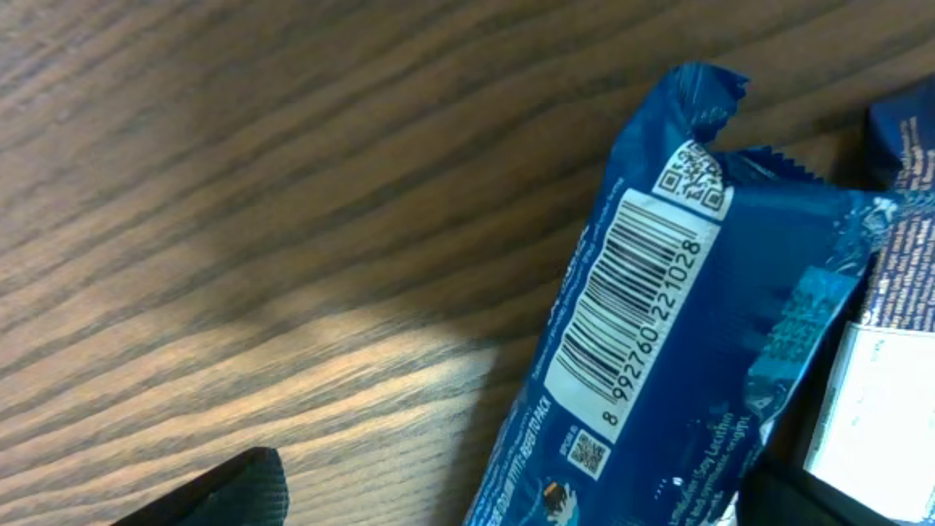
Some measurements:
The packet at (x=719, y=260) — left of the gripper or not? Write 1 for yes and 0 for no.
0
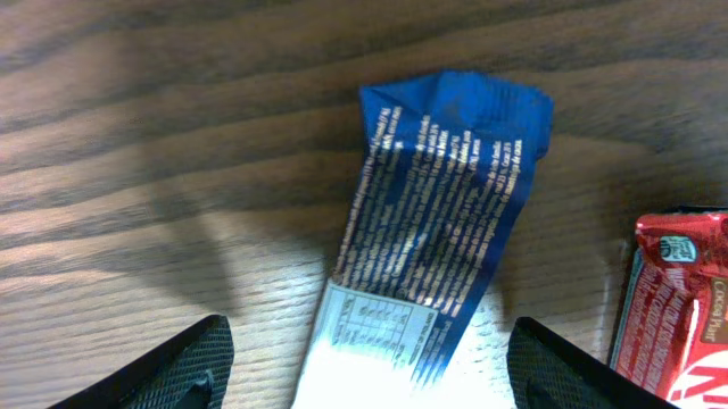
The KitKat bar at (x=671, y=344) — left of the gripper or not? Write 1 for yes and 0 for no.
0
